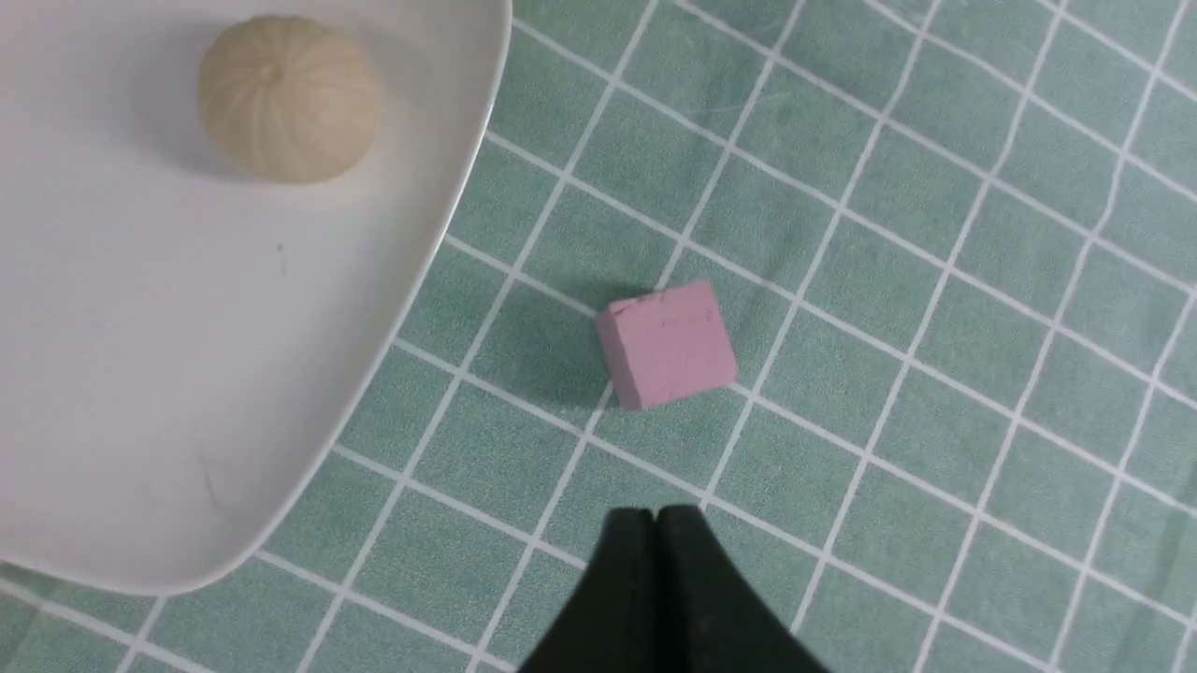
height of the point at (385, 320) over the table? 0.6 in.
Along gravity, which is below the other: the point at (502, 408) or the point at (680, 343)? The point at (502, 408).
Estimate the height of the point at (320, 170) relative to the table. 1.0 in.
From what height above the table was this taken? 11.6 in.
